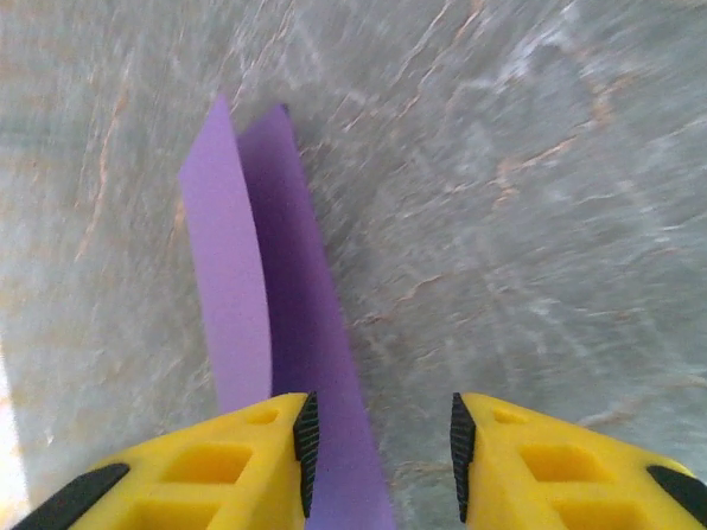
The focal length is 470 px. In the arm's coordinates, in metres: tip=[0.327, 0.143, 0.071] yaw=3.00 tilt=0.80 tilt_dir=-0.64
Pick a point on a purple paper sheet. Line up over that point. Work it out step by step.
Purple paper sheet: pixel (312, 358)
Spot straight below the gripper: (514, 348)
Gap right in the image ~ -0.088 m
Gap up in the image ~ -0.024 m
Image right, in the arm's axes = (cos(yaw), sin(yaw)) = (cos(3.00), sin(3.00)) = (-0.990, 0.141)
Image up, in the arm's axes = (-sin(yaw), cos(yaw)) = (-0.141, -0.990)
Move = gap right * image right + gap up * image up = -0.088 * (-0.990, 0.141) + (-0.024) * (-0.141, -0.990) = (0.091, 0.011) m
Goal = tip + move = (0.327, 0.143) + (0.091, 0.011) = (0.418, 0.154) m
Distance to move = sqrt(0.091**2 + 0.011**2) = 0.092 m
Lined up already (within 0.02 m)? 0.092 >= 0.02, so no
